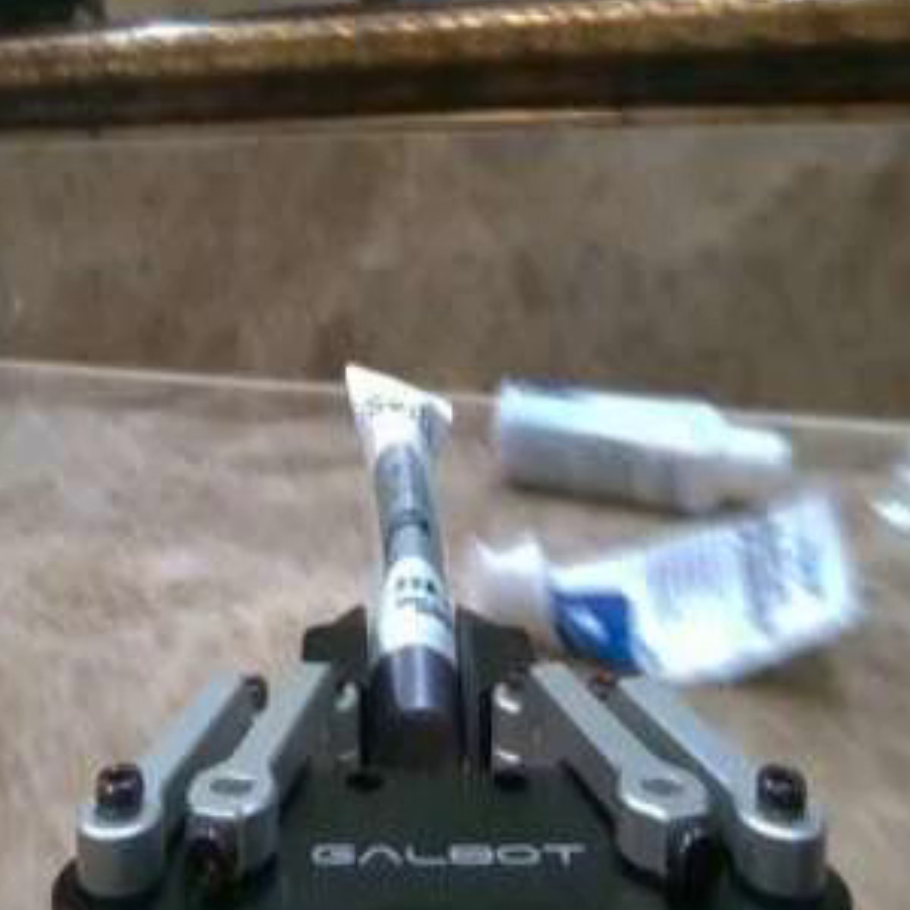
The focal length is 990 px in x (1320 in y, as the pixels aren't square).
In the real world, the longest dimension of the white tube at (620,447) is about 5.4 inches.
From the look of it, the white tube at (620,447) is 18.6 inches from the camera.
